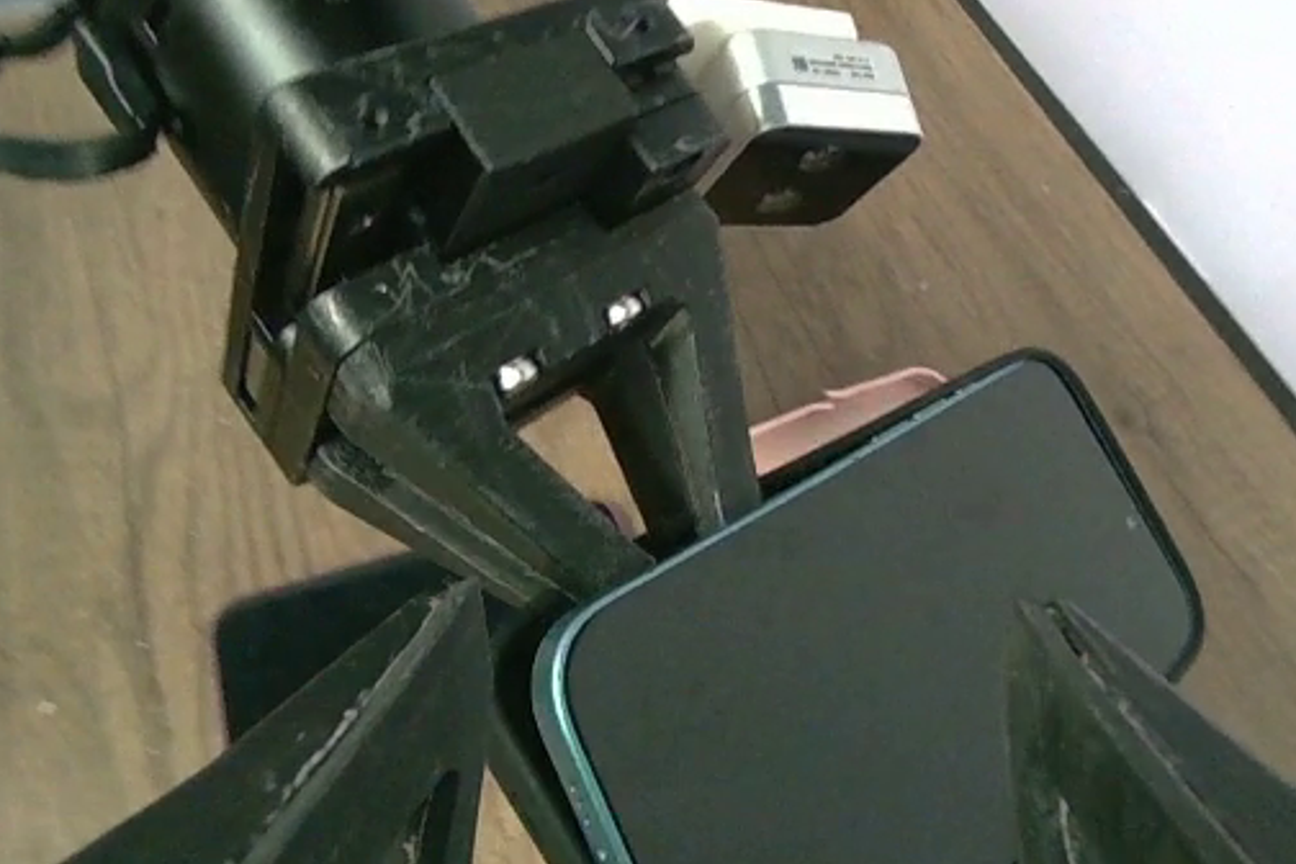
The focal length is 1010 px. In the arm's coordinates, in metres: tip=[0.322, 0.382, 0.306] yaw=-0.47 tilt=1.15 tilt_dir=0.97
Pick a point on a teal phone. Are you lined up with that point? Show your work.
Teal phone: pixel (770, 716)
Spot straight below the gripper: (663, 792)
Error right in the image ≈ 0.015 m
Error up in the image ≈ 0.012 m
Image right, in the arm's axes = (cos(yaw), sin(yaw)) = (cos(-0.47), sin(-0.47)) = (0.892, -0.453)
Image up, in the arm's axes = (-sin(yaw), cos(yaw)) = (0.453, 0.892)
Move = error right * image right + error up * image up = 0.015 * (0.892, -0.453) + 0.012 * (0.453, 0.892) = (0.019, 0.004) m
New position = tip + move = (0.322, 0.382) + (0.019, 0.004) = (0.341, 0.386) m
Distance to move = sqrt(0.019^2 + 0.004^2) = 0.019 m
Lined up (within 0.02 m)? 0.019 < 0.02, so yes
